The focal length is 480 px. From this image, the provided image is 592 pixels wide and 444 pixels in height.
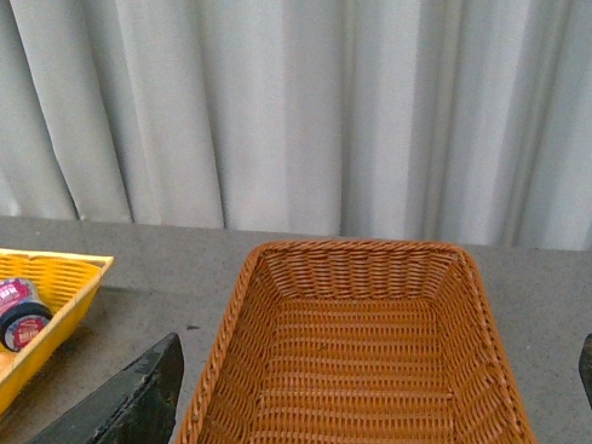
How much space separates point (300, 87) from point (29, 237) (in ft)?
1.495

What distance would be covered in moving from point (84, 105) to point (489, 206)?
55.5cm

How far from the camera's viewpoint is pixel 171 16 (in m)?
0.578

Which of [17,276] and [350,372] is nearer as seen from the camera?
[350,372]

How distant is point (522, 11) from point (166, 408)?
1.853ft

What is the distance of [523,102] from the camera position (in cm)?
56.6

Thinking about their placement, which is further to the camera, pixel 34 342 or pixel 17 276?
pixel 17 276

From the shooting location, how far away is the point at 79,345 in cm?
51.9

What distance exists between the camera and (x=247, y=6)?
0.571 metres

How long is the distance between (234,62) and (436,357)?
0.425 metres

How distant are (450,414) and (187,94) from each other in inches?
18.93

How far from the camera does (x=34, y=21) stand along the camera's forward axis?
1.959ft

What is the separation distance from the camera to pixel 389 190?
25.76 inches

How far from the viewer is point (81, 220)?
76.9 centimetres

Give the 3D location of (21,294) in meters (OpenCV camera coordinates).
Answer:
(-0.277, 0.074, 0.504)

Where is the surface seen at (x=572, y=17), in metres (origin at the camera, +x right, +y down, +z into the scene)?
(0.318, -0.236, 0.537)

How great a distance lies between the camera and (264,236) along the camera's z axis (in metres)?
0.706

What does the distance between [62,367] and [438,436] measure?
1.205 ft

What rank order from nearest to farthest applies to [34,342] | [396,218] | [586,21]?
[34,342] < [586,21] < [396,218]

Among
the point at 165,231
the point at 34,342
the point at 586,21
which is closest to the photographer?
the point at 34,342

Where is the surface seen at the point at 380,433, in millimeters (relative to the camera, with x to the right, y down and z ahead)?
(70, 174, 385)

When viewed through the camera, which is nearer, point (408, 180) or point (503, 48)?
point (503, 48)

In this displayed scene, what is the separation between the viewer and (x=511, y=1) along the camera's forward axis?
514mm
